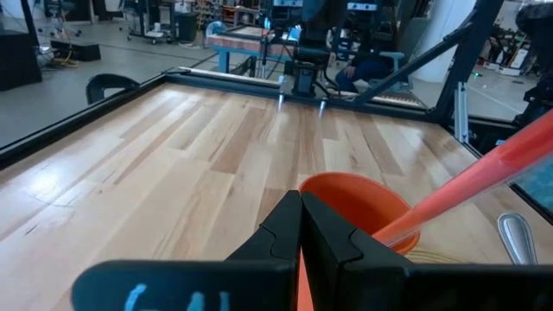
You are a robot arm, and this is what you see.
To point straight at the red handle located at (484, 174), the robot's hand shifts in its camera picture up.
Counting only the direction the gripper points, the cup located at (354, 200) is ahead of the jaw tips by 4.3 in.
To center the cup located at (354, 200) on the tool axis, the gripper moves 2.1 in to the right and 2.2 in down.
